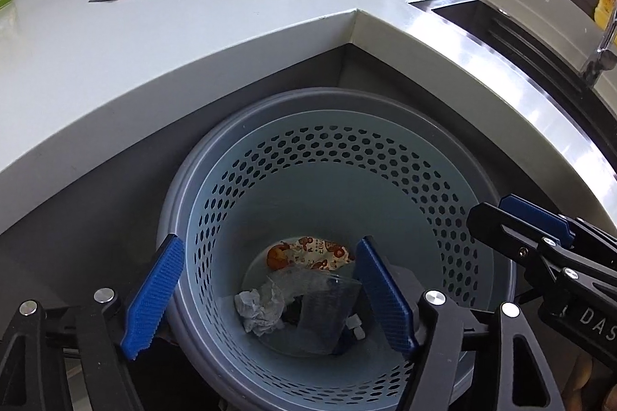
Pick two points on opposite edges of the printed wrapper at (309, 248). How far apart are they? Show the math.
Physical size ~ 4.4 cm
Opposite edges: (309, 236), (309, 267)
Apparent size = 267 - 236 = 31 px
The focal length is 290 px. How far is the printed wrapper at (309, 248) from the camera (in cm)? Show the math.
Depth = focal length * physical size / apparent size = 290 * 4.4 / 31 = 41.2 cm
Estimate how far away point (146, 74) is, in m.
0.139
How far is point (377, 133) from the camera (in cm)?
26.3
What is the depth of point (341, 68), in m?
0.292
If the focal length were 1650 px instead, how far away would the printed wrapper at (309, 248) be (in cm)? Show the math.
Depth = focal length * physical size / apparent size = 1650 * 4.4 / 31 = 234.2 cm
